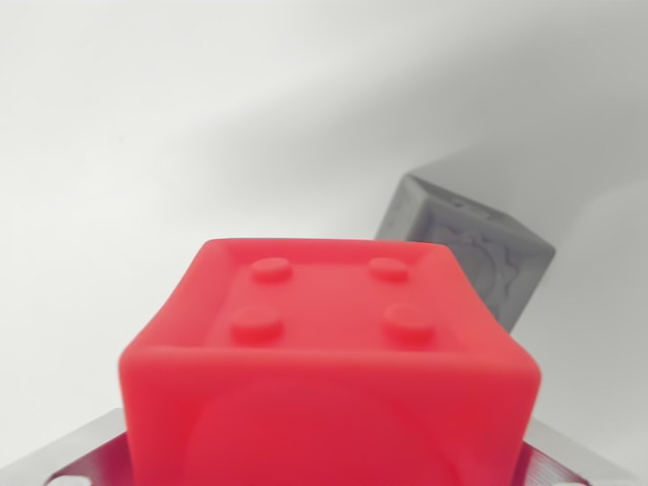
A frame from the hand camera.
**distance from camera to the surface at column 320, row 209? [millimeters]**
Roughly 242 millimeters from the viewpoint.

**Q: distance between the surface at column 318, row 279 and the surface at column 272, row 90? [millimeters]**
Looks like 156 millimeters.

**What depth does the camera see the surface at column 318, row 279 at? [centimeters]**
Estimated at 9.2 centimeters.

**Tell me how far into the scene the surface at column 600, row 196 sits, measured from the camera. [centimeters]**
Roughly 24.0 centimeters from the viewpoint.

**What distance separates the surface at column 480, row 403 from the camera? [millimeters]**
The surface at column 480, row 403 sits about 71 millimeters away.

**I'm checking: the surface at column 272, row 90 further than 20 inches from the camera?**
no

